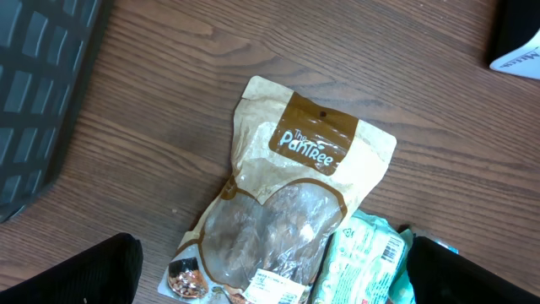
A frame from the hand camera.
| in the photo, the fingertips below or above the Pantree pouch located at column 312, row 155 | below |
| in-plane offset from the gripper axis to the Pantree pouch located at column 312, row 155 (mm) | right: 39; down: 41 |
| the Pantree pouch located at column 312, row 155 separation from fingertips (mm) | 164 |
